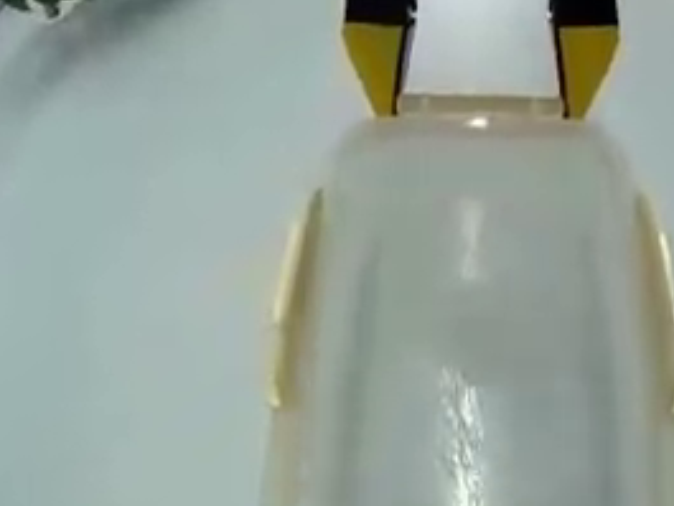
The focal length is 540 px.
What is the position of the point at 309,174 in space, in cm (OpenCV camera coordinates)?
(-1.8, -4.6, 31.3)

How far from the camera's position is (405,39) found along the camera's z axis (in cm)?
18.2

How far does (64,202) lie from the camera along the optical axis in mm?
367

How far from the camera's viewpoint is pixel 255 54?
42.5 cm

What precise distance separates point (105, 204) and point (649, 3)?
1.551 feet

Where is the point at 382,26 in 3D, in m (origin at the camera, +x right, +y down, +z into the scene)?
(0.011, -0.081, 0.181)

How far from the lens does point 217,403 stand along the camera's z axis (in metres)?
0.234

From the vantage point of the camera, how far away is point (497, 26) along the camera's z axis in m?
0.391

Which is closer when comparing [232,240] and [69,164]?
[232,240]

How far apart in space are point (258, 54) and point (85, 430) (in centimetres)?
30.8

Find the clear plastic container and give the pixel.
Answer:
(474, 392)

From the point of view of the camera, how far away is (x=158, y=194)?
33.7 centimetres

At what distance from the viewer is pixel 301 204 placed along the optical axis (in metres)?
0.298

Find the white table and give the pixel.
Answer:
(8, 418)

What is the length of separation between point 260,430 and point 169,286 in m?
0.105

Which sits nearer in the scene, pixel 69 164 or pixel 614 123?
pixel 614 123

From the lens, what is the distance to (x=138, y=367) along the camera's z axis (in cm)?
25.8

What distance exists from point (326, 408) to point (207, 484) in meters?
0.071

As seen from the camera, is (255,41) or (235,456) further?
(255,41)
